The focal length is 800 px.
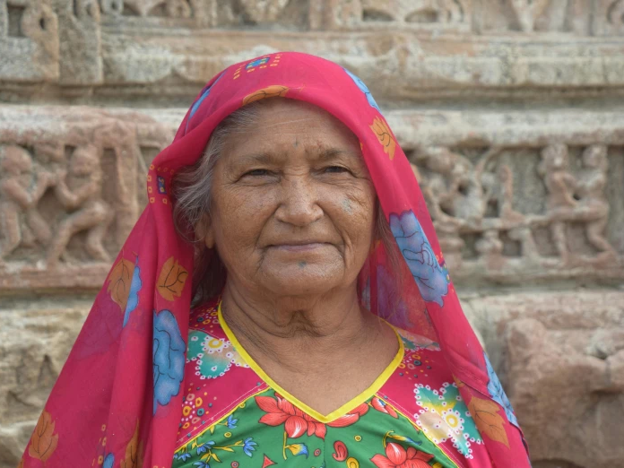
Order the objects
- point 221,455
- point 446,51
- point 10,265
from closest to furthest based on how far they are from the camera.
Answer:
1. point 221,455
2. point 10,265
3. point 446,51

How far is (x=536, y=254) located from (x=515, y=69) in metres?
0.71

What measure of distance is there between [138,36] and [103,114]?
36 cm

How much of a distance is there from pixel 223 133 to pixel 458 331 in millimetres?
731

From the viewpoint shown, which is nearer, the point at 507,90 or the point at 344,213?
the point at 344,213

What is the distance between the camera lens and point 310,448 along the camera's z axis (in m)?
1.73

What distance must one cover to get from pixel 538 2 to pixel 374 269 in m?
1.55

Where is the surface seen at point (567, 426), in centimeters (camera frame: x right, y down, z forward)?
(90, 68, 283)

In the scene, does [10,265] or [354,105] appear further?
[10,265]

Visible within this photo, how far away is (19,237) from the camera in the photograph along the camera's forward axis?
2.58m

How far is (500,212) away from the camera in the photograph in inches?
117

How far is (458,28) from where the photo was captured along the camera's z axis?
311cm

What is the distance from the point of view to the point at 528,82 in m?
3.08

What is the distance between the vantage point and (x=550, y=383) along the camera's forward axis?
2.74m

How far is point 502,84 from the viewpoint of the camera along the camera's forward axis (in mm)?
3064

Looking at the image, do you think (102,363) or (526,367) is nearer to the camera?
(102,363)

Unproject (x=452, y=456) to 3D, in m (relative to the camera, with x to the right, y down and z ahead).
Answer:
(0.33, 0.52, 1.86)

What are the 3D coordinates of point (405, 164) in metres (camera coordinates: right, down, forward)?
(0.23, -0.17, 1.96)

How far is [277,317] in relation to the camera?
6.45 feet

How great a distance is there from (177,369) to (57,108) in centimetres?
123

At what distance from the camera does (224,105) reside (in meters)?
1.81

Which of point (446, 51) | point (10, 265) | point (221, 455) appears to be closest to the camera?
point (221, 455)

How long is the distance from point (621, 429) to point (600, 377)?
0.71 feet
